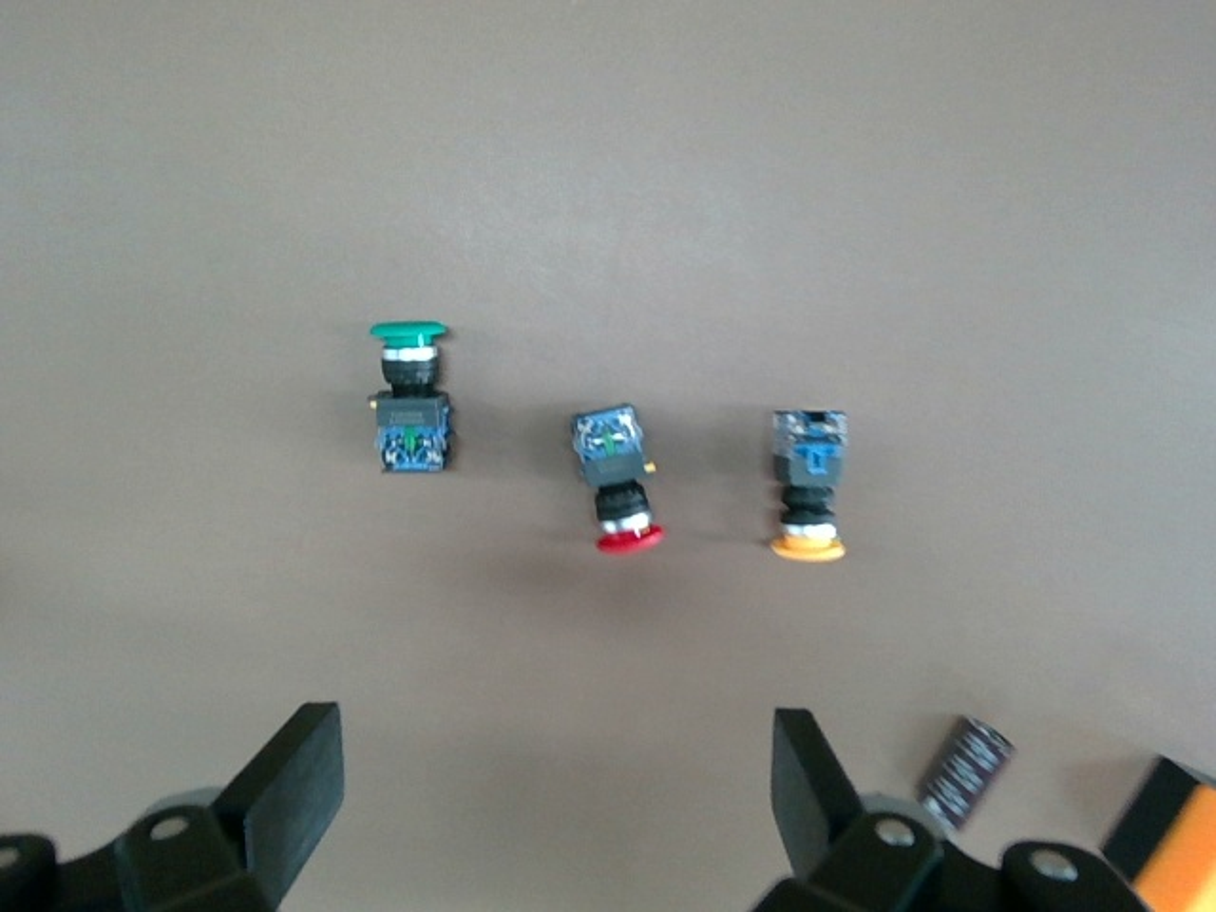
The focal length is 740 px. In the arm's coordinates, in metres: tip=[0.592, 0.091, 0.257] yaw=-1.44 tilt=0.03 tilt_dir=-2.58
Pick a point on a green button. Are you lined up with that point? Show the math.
Green button: pixel (409, 401)
Spot straight below the gripper: (583, 496)
Gap right in the image ≈ -0.090 m
Gap up in the image ≈ 0.057 m
Image right, in the arm's axes = (cos(yaw), sin(yaw)) = (cos(-1.44), sin(-1.44)) = (0.130, -0.991)
Image up, in the arm's axes = (-sin(yaw), cos(yaw)) = (0.991, 0.130)
Move = gap right · image right + gap up · image up = -0.090 · (0.130, -0.991) + 0.057 · (0.991, 0.130) = (0.045, 0.097) m
New position = tip + move = (0.592, 0.091) + (0.045, 0.097) = (0.637, 0.188) m
Length of the move = √(0.045² + 0.097²) = 0.107 m
Lined up (within 0.02 m)? 0.107 ≥ 0.02, so no
